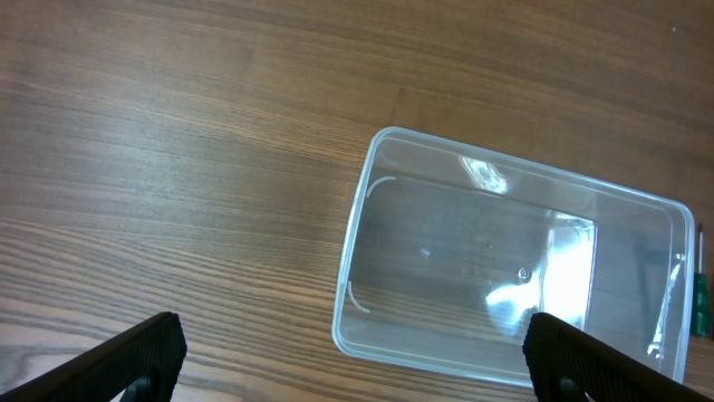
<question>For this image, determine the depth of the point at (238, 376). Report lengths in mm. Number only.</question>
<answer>348</answer>
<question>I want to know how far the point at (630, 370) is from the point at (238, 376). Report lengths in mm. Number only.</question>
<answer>357</answer>
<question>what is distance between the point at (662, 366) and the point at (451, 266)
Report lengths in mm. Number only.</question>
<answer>279</answer>
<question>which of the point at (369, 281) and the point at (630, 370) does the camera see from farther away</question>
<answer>point at (369, 281)</answer>
